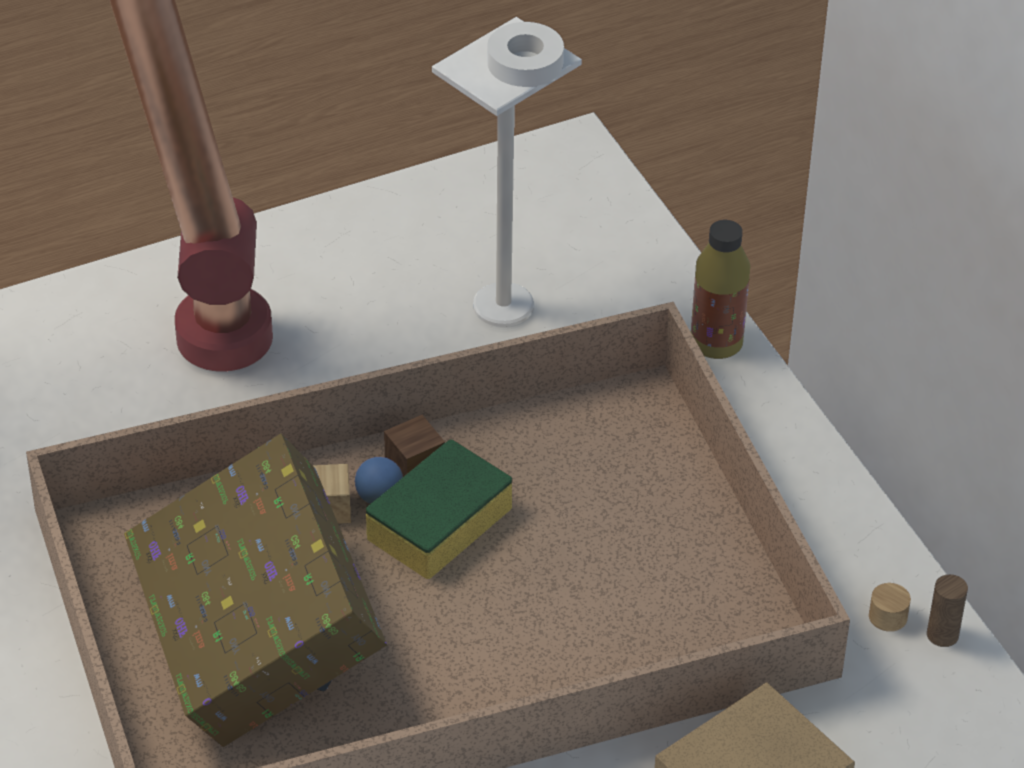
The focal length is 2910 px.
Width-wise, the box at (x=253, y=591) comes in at 17 cm.
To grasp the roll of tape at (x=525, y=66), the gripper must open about 7 cm.
